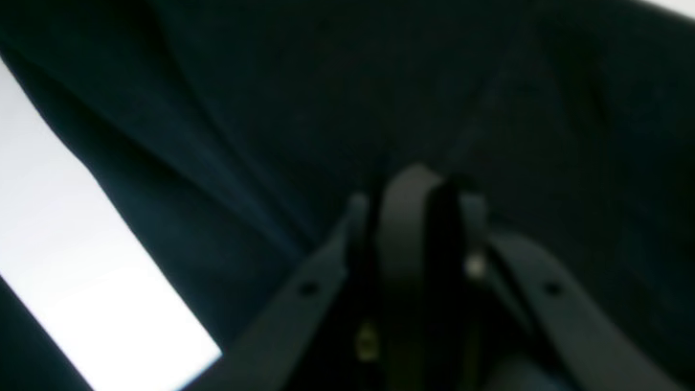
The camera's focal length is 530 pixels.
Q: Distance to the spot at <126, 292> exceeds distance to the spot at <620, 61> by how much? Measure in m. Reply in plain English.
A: The depth gap between the spot at <620, 61> and the farther spot at <126, 292> is 0.09 meters.
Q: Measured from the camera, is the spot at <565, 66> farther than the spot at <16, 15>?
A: No
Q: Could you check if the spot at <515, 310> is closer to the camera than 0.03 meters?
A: No
